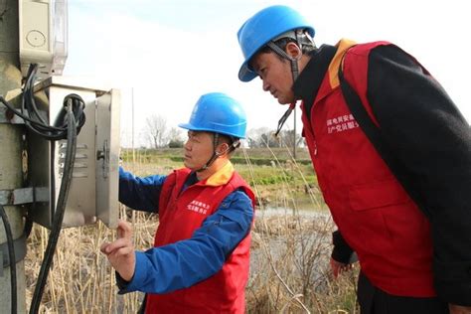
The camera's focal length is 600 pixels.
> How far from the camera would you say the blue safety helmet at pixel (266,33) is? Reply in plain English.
The depth at the blue safety helmet at pixel (266,33) is 201 centimetres.
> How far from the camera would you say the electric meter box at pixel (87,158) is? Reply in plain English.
The depth at the electric meter box at pixel (87,158) is 168 centimetres.
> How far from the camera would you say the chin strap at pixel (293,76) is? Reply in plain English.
The depth at the chin strap at pixel (293,76) is 196 centimetres.
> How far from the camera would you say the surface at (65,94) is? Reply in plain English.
The depth at the surface at (65,94) is 160 centimetres.
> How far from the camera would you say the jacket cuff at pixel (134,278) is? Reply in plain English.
The depth at the jacket cuff at pixel (134,278) is 163 centimetres.
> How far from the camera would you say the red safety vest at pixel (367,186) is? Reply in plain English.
The depth at the red safety vest at pixel (367,186) is 172 centimetres.
